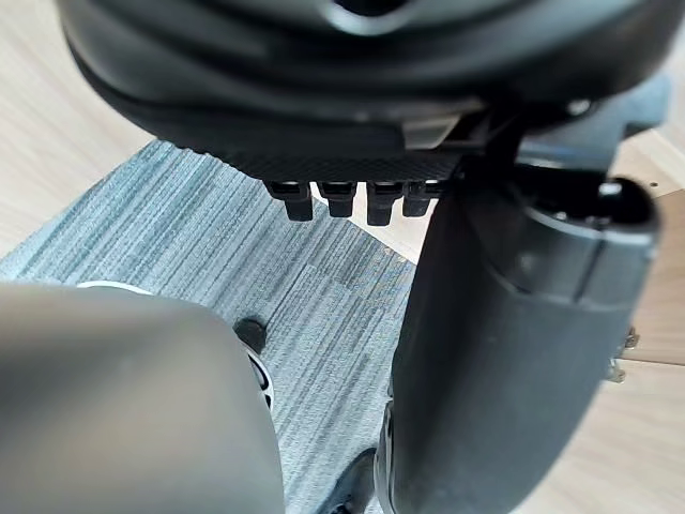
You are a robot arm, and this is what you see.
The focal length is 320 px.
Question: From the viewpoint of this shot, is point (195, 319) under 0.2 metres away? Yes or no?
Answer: Yes.

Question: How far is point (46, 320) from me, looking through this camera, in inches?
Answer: Around 3.6 inches.

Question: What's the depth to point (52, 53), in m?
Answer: Around 0.324 metres.

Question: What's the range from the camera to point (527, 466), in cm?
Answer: Around 5.6 centimetres.

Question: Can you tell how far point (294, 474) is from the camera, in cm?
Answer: Around 57.0 centimetres.

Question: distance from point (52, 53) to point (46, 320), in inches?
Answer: Around 15.9 inches.

